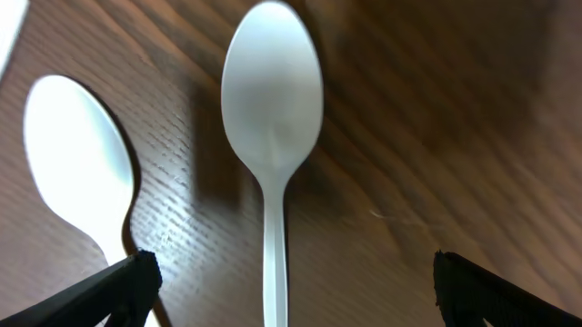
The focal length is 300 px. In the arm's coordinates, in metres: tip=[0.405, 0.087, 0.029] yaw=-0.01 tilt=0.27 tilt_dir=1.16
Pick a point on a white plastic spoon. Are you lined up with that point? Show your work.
White plastic spoon: at (79, 163)
Where the gripper would land: (282, 221)
Error right in the image ≈ -0.081 m
Error up in the image ≈ 0.027 m
Image right, in the arm's axes = (cos(yaw), sin(yaw)) = (cos(-0.01), sin(-0.01)) = (1.000, -0.010)
Image up, in the arm's axes = (-sin(yaw), cos(yaw)) = (0.010, 1.000)
Move = error right * image right + error up * image up = -0.081 * (1.000, -0.010) + 0.027 * (0.010, 1.000) = (-0.081, 0.028) m
Target = tip + move = (0.405, 0.087) + (-0.081, 0.028) = (0.324, 0.115) m
Distance to move = sqrt((-0.081)^2 + 0.028^2) = 0.086 m
Lined up (within 0.02 m)? 0.086 >= 0.02, so no
